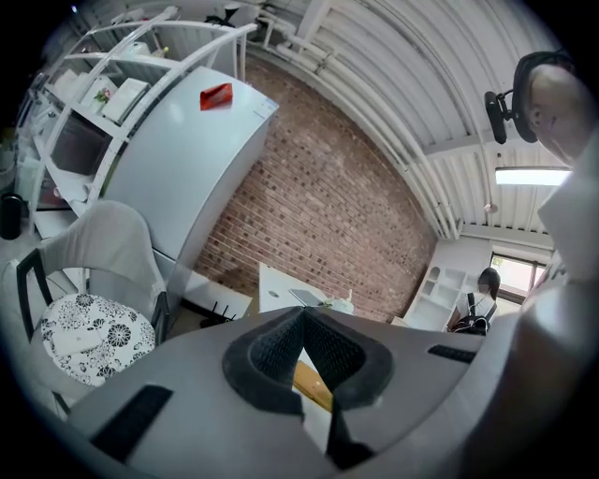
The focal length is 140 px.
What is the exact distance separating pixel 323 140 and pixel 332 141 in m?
0.110

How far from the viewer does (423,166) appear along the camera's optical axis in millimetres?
1425

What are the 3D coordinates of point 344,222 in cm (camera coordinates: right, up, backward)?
(45.7, 17.7, -147.2)

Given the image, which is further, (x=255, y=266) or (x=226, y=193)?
(x=255, y=266)

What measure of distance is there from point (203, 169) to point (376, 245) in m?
1.852

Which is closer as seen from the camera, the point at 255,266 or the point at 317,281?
the point at 255,266

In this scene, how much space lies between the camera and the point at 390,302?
201.3cm

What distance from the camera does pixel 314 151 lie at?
124.6 centimetres

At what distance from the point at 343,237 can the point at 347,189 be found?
0.515m

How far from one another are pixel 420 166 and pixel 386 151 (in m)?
0.514

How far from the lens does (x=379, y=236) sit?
5.523 feet

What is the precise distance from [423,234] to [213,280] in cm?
314.0

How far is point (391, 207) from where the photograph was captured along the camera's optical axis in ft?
5.566

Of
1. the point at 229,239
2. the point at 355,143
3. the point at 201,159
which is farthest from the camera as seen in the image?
the point at 355,143

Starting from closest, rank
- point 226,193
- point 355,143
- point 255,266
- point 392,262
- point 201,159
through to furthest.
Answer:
1. point 201,159
2. point 226,193
3. point 255,266
4. point 355,143
5. point 392,262

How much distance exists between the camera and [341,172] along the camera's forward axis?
54.11 inches

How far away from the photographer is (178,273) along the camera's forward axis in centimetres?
59.4

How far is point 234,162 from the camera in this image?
22.05 inches

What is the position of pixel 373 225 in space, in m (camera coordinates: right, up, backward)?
(0.879, 0.157, -1.626)

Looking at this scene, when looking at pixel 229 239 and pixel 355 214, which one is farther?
pixel 355 214

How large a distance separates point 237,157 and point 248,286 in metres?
1.077

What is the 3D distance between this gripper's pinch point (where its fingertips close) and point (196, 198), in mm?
616

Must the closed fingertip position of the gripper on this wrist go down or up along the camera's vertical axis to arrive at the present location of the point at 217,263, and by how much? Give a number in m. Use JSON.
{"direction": "down", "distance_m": 0.160}

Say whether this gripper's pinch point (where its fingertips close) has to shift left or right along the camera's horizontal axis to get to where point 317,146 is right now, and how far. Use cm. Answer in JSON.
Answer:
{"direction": "right", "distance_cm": 14.7}

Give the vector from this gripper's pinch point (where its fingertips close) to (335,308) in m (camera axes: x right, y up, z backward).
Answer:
(0.148, -0.272, -0.504)

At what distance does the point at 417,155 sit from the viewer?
121.5cm

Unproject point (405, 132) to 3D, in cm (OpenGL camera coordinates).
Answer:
(107.2, 110.4, -106.6)
